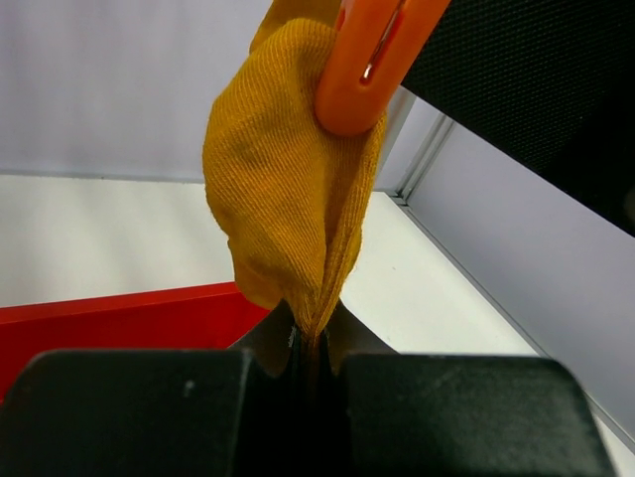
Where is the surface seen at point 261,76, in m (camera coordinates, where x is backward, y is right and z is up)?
(-0.079, -0.012, 0.034)

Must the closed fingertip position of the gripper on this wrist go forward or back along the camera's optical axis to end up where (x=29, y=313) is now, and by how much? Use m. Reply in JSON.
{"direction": "forward", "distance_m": 0.090}

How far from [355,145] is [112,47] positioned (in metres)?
0.45

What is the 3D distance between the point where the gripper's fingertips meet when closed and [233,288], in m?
0.18

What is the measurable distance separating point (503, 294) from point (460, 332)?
0.23 m

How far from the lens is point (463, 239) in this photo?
75.6cm

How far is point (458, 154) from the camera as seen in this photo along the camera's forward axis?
29.79 inches

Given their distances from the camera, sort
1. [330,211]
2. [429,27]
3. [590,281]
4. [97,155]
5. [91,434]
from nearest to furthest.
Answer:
[91,434] → [429,27] → [330,211] → [97,155] → [590,281]

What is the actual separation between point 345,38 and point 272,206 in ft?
0.12

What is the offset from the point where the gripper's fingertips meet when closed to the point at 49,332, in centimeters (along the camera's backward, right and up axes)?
(-9.8, -17.0, -4.1)

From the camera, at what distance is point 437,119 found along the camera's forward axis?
764 mm

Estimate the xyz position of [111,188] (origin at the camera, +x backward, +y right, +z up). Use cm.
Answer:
(-47.9, -25.6, 6.5)

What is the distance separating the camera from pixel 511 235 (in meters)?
0.68

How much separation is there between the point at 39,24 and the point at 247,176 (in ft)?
1.46

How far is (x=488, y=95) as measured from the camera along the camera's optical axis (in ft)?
0.34

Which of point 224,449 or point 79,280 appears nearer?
point 224,449

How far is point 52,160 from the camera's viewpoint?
0.47 meters

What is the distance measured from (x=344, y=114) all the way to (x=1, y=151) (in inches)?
20.11

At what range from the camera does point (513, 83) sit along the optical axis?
10.3 centimetres

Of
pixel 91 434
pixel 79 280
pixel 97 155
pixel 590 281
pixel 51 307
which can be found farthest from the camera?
pixel 590 281

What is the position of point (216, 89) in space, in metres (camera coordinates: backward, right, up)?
(-0.513, -0.134, 0.199)

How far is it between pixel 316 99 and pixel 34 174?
512 mm

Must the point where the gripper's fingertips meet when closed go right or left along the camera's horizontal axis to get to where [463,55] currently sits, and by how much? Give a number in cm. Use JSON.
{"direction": "right", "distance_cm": 3.9}

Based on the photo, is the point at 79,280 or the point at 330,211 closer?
the point at 330,211

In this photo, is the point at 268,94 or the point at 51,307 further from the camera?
the point at 51,307

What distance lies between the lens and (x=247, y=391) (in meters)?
0.04

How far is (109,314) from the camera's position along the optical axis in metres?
0.26
